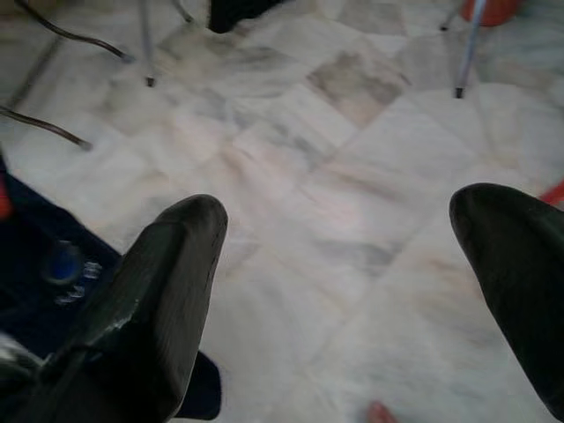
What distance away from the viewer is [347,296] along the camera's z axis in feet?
2.672

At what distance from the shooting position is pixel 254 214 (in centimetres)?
92.3

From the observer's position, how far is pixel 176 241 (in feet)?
0.221

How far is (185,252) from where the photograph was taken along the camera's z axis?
6.8 cm

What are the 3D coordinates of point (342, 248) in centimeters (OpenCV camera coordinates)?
(14.2, 9.9, 86.7)

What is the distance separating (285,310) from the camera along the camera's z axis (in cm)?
80.4

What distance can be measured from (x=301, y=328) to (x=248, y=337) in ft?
0.394

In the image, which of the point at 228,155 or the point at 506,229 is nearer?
the point at 506,229

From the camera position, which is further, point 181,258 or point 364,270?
point 364,270

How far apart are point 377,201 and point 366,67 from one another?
1.865 ft

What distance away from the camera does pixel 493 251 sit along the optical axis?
3.25 inches

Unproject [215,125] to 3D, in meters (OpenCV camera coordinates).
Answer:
(-0.216, -0.257, 1.111)

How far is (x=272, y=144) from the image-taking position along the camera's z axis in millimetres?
1054

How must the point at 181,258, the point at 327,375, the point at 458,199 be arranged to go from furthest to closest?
the point at 327,375, the point at 458,199, the point at 181,258

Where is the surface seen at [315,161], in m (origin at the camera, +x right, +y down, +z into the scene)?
(0.090, -0.130, 1.006)

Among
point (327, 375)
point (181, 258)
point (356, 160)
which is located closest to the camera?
point (181, 258)

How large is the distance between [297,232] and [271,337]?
25.7 cm

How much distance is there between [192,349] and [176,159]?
1023mm

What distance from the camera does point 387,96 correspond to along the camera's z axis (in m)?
1.144

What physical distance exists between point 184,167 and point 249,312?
0.460 metres

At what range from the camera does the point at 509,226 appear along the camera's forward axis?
76 mm

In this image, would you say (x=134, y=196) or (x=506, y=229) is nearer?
(x=506, y=229)
